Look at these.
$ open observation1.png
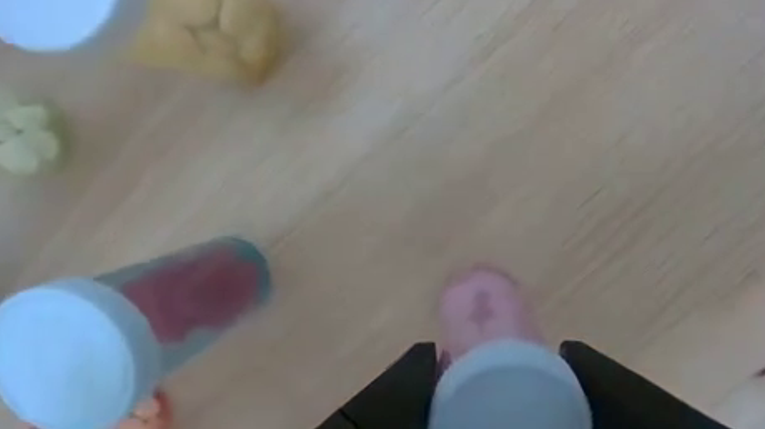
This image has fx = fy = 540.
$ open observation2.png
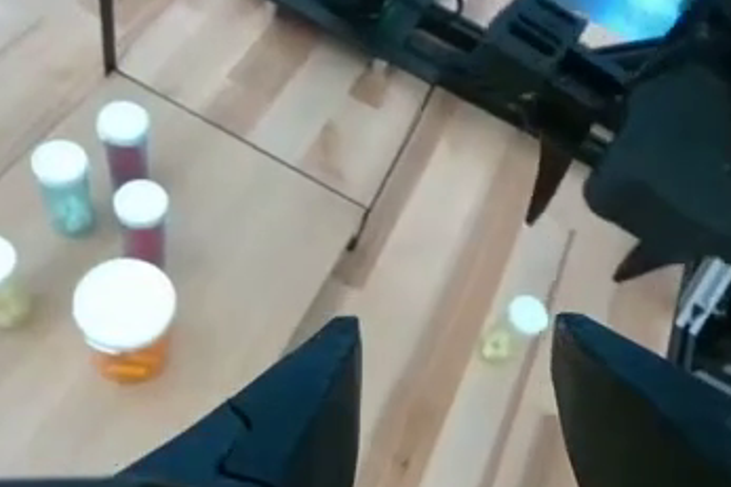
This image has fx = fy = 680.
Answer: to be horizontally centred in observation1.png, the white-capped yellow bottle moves right.
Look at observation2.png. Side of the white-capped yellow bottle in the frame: right.
